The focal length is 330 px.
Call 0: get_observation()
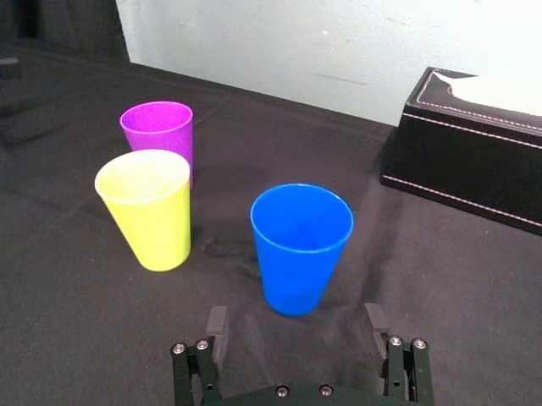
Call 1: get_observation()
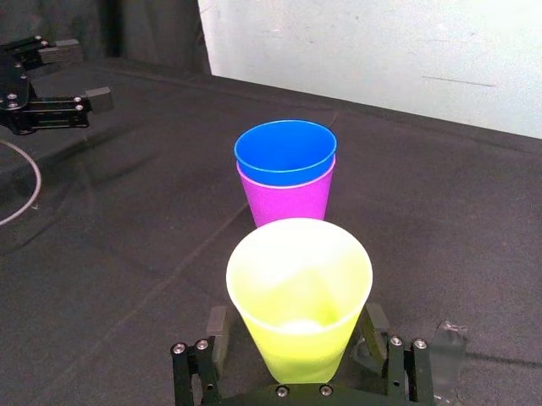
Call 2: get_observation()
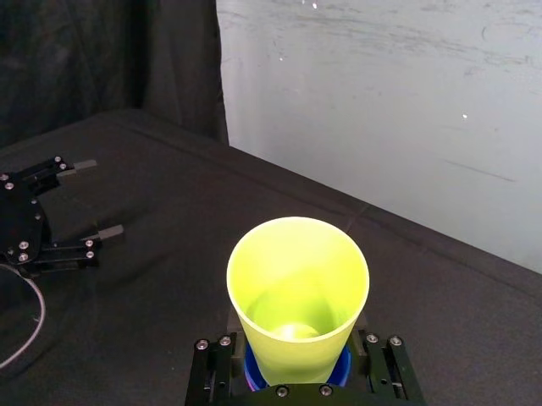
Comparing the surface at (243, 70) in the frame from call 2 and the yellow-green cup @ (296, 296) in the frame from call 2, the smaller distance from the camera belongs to the yellow-green cup @ (296, 296) in the frame from call 2.
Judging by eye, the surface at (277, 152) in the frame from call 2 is 918 mm from the camera.
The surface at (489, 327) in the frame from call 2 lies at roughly 308 mm from the camera.
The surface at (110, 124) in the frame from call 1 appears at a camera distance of 465 mm.
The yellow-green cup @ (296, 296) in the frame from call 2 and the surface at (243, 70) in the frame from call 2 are 787 mm apart.
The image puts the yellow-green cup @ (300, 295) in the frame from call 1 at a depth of 191 mm.
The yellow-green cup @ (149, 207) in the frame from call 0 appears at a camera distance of 217 mm.
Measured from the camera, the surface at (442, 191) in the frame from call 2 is 657 mm away.
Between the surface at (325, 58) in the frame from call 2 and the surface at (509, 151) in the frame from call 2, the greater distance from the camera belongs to the surface at (325, 58) in the frame from call 2.
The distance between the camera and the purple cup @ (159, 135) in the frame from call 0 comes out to 282 mm.
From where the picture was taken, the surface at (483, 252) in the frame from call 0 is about 301 mm away.
